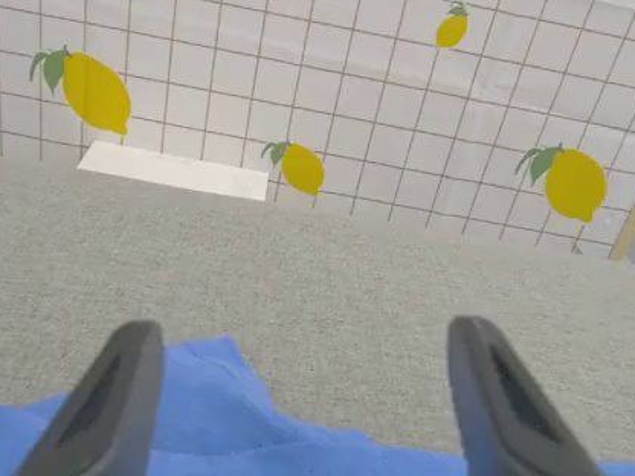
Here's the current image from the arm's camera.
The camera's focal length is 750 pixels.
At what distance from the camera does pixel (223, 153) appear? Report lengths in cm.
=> 92.2cm
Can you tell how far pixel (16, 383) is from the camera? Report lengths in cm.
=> 24.4cm
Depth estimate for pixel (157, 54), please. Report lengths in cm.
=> 86.0cm
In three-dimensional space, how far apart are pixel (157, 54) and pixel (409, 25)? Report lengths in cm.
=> 28.4cm
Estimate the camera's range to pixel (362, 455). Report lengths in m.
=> 0.244m
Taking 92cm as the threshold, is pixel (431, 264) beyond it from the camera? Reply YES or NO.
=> NO
